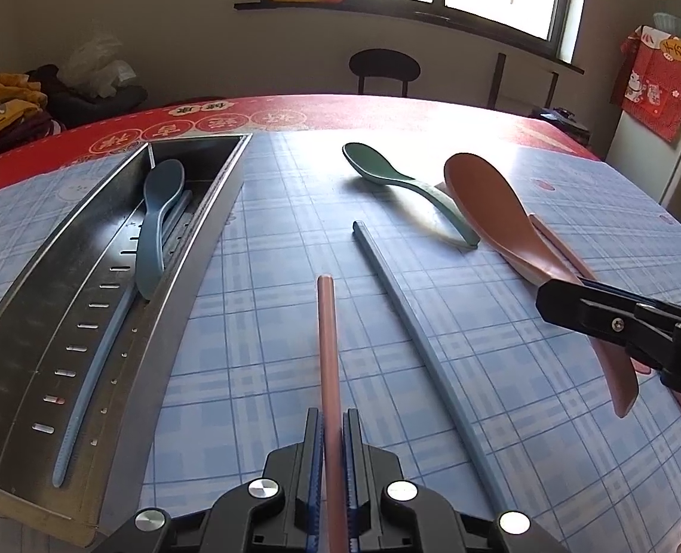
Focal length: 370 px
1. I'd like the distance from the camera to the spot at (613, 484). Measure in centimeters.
11.7 cm.
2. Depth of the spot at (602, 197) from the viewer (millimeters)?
389 mm.
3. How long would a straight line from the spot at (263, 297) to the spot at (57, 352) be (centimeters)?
11.8 cm.
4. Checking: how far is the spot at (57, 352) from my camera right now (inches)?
5.8 in.
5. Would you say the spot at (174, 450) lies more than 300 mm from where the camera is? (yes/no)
No.
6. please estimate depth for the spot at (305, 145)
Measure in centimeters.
36.6 cm.
